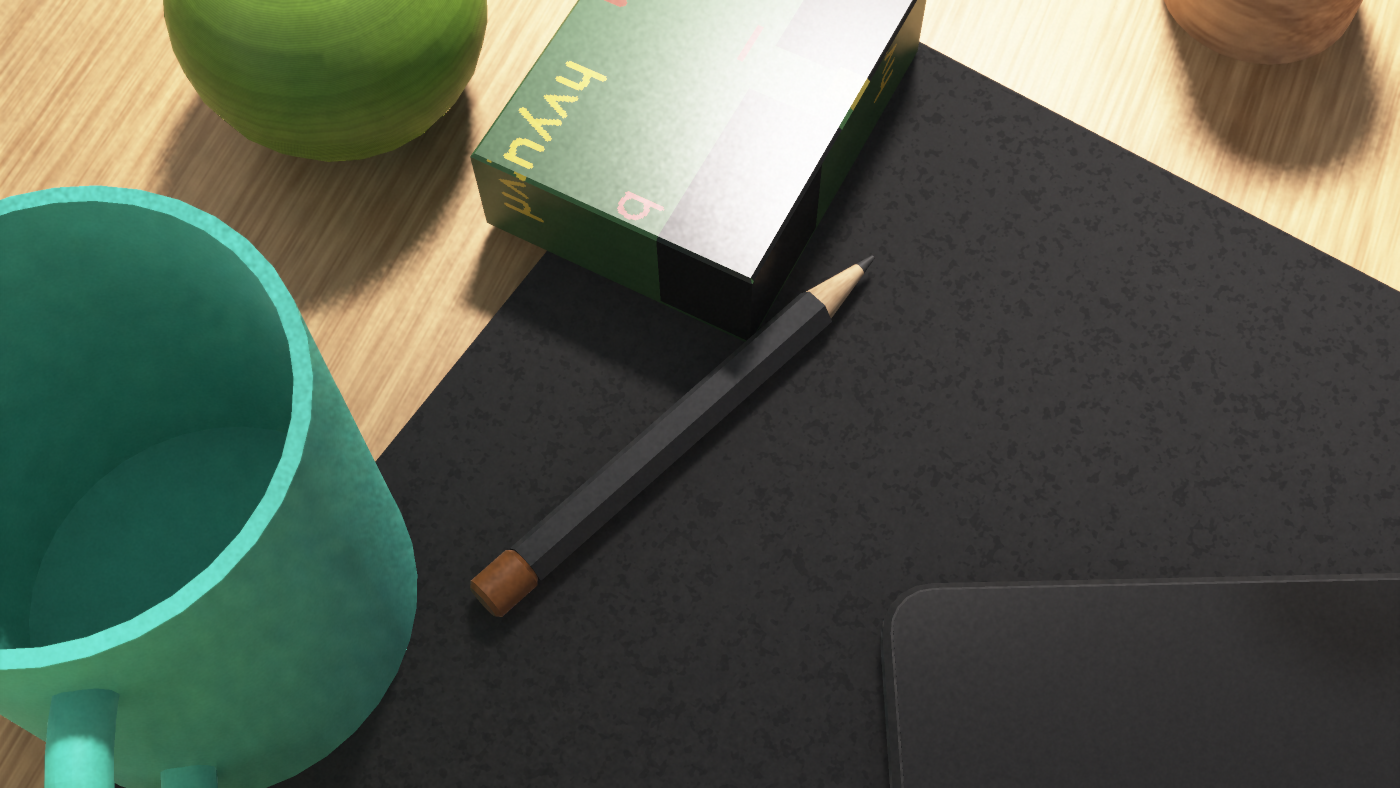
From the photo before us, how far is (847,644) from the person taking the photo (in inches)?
13.14

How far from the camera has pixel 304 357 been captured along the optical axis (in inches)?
10.06

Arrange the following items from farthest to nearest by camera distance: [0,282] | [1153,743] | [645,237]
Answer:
[645,237], [1153,743], [0,282]

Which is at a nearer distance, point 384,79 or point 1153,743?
point 1153,743

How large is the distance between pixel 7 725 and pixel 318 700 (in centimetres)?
7.7

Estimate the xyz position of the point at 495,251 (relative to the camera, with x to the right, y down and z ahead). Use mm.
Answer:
(-47, -33, 377)

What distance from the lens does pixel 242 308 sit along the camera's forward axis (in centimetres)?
29.2

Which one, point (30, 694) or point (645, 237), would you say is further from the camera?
point (645, 237)

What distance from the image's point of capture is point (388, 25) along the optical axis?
339mm

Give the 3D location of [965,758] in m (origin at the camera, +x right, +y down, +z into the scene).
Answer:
(0.051, 0.070, 0.315)

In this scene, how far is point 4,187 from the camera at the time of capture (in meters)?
0.39

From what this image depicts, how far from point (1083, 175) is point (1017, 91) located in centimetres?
2.9

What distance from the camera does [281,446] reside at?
13.76 inches

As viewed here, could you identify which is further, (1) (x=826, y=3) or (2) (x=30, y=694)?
(1) (x=826, y=3)

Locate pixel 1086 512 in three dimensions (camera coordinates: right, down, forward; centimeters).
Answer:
(8.2, 2.5, 34.5)

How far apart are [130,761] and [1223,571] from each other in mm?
217

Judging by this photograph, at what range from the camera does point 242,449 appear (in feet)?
1.15

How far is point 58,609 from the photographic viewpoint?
13.18 inches

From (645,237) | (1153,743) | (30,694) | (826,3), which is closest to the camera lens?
(30,694)

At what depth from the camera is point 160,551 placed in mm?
340

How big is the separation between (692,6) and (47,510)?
0.575ft

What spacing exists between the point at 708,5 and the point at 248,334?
0.429 feet

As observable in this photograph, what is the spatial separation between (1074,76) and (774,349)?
0.11 m
